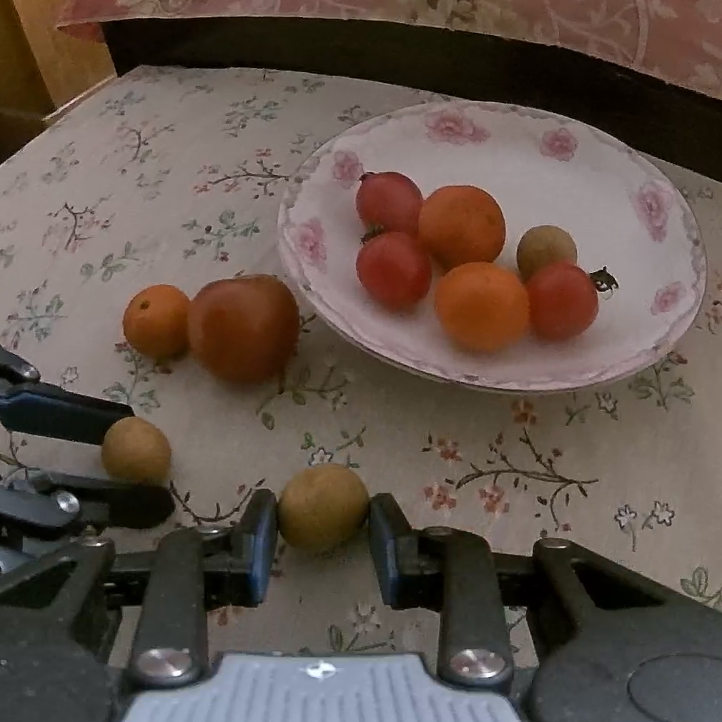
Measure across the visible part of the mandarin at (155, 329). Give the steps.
Actual size ≈ 3.3 cm
Edge pixels: (155, 363), (156, 284)
Apparent size = sqrt((156 - 155)^2 + (363 - 284)^2) = 79 px
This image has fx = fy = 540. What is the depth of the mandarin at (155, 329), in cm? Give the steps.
Distance = focal length * actual size / apparent size = 540 * 3.3 / 79 = 22.6 cm
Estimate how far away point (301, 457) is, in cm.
19.1
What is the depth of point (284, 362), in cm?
19.6
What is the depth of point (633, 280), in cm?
19.7
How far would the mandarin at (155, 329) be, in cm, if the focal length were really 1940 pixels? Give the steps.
Distance = focal length * actual size / apparent size = 1940 * 3.3 / 79 = 81.0 cm
